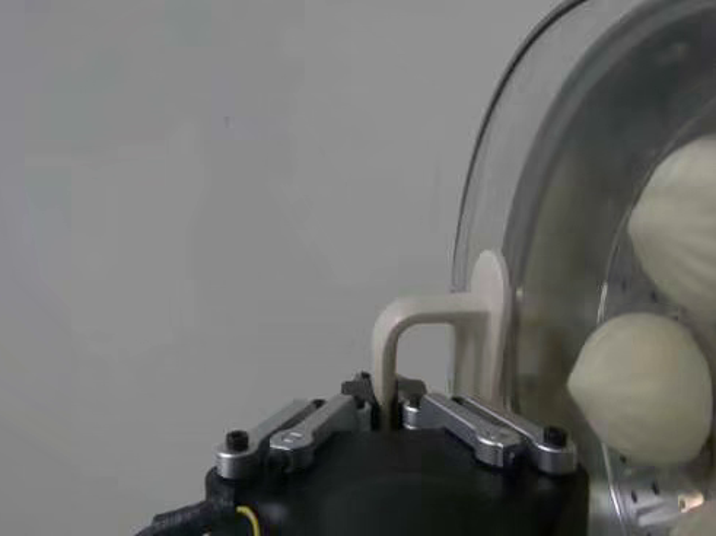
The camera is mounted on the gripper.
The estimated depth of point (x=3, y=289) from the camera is 52 centimetres.
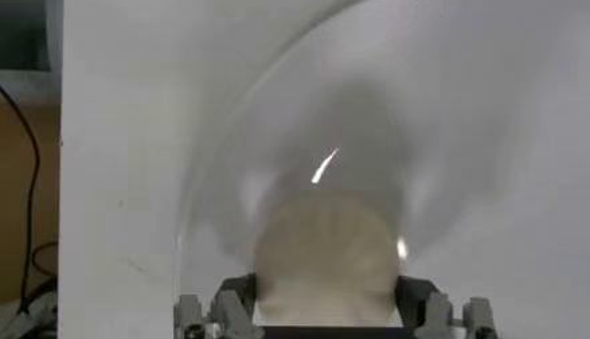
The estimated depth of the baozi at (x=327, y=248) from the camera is 23 centimetres.
